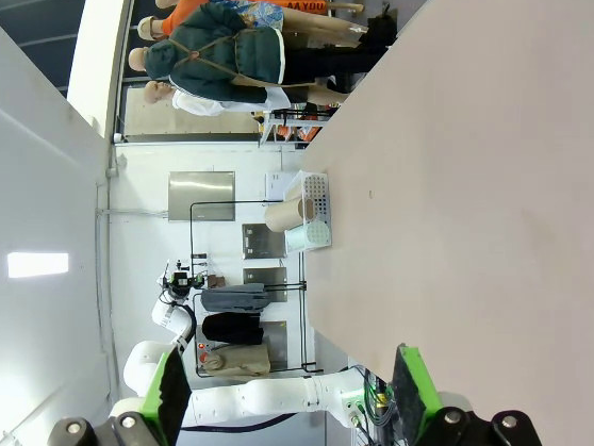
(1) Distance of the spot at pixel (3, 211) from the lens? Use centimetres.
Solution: 181.9 cm
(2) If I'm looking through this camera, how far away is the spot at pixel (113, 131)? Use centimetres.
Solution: 400.0 cm
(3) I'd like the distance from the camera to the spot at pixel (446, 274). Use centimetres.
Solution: 48.9 cm
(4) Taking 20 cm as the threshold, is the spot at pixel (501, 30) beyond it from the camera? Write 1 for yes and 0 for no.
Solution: 1
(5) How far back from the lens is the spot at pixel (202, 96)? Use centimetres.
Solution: 202.8 cm
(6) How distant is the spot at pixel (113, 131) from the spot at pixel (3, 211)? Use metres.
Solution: 2.416 m
